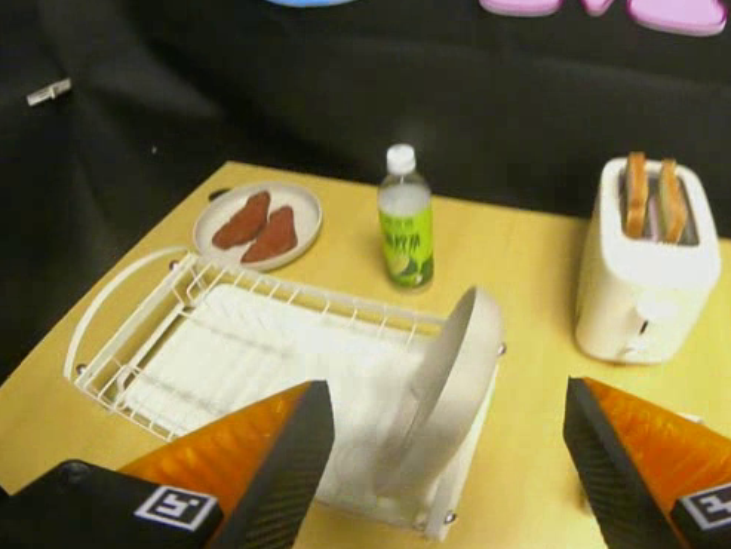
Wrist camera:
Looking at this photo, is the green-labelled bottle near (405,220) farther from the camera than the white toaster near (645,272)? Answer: yes
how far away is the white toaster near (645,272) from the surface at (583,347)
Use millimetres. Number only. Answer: 148
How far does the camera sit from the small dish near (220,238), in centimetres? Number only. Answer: 69.4
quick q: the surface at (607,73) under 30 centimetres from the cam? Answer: no
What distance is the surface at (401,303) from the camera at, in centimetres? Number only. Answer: 59.6
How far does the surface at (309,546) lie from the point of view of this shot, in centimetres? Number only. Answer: 38.1
